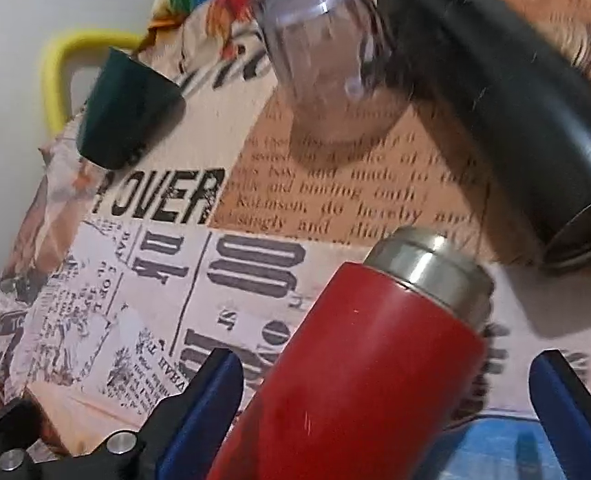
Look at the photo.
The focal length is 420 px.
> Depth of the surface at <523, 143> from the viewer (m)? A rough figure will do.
0.13 m from the camera.
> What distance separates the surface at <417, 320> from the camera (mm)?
Looks like 117 mm.
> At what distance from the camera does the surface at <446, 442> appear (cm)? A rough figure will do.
Depth: 14 cm.
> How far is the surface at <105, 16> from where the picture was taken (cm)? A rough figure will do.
It's 125 cm away.
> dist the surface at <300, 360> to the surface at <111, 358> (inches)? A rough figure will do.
About 7 in.
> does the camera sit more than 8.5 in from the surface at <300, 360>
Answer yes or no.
no
